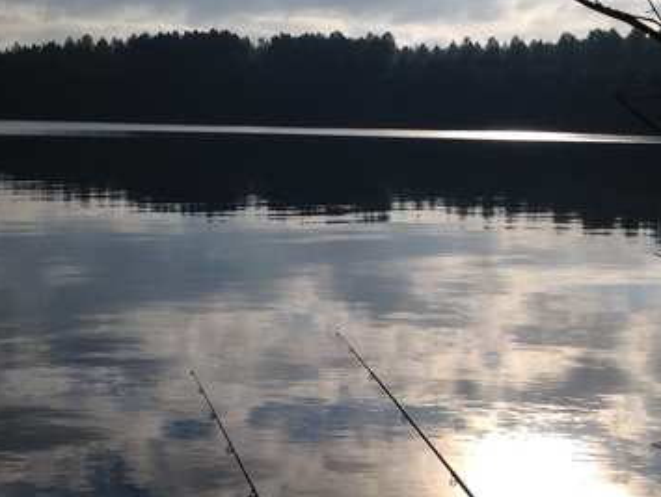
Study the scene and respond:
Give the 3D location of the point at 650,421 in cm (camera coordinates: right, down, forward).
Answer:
(402, 217, 1489)

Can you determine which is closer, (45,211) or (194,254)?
(194,254)

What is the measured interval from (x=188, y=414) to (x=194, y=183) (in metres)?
43.2

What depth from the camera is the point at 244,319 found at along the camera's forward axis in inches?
832

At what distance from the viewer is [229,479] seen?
11725 millimetres

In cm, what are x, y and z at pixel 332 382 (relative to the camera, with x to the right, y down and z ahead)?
(2, 187, 1637)

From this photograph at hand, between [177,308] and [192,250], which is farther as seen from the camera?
[192,250]

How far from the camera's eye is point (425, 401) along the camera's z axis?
15.3 meters

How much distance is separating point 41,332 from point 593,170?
194 feet

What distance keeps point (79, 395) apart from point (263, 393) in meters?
2.43

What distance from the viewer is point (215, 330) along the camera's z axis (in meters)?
20.0

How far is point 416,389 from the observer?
16.0 metres

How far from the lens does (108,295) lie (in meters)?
23.7

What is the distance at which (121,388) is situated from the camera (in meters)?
15.7

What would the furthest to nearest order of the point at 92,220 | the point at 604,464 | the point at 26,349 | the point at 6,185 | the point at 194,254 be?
the point at 6,185
the point at 92,220
the point at 194,254
the point at 26,349
the point at 604,464

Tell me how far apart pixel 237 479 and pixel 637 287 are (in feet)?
54.9

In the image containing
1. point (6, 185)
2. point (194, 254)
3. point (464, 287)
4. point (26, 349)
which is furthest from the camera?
point (6, 185)

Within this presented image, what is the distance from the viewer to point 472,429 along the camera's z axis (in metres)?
13.9

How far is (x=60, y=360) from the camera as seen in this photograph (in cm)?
1734

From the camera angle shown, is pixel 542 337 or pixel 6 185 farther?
pixel 6 185

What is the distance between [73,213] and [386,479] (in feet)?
98.9

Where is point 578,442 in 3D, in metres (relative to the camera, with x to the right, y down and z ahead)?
(2.84, 2.21, 13.57)

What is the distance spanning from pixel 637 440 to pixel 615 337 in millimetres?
6726
